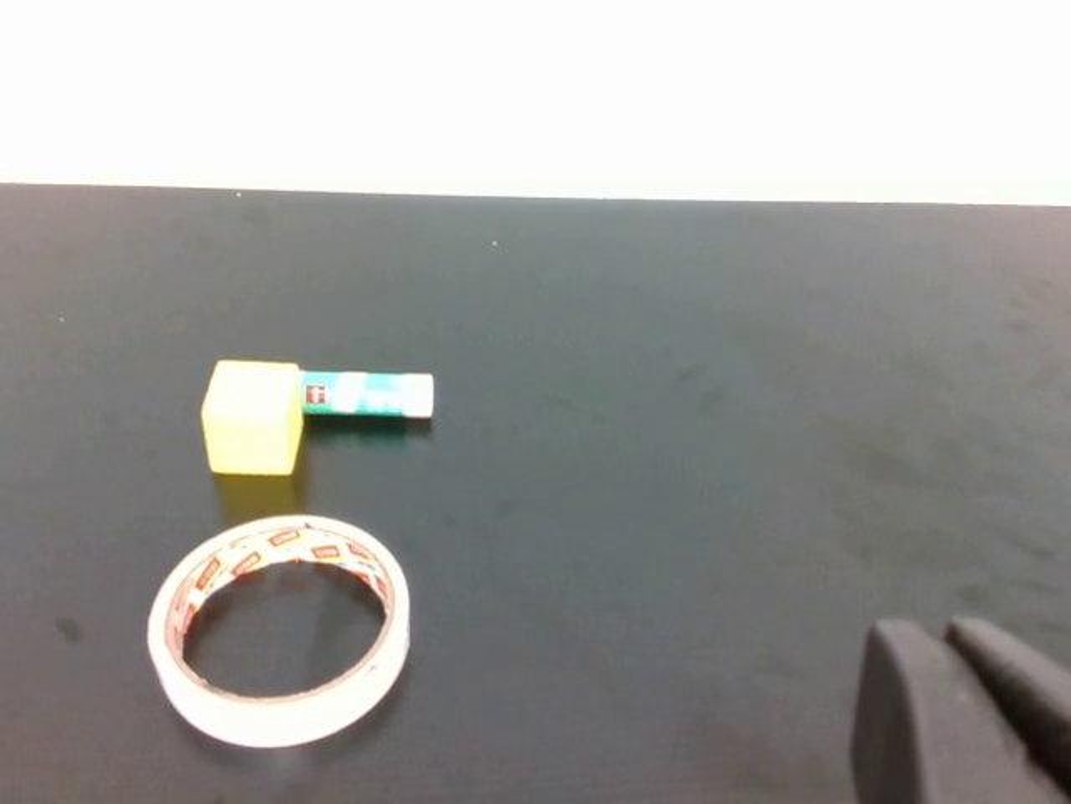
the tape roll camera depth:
0.368 meters
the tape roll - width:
0.097 meters
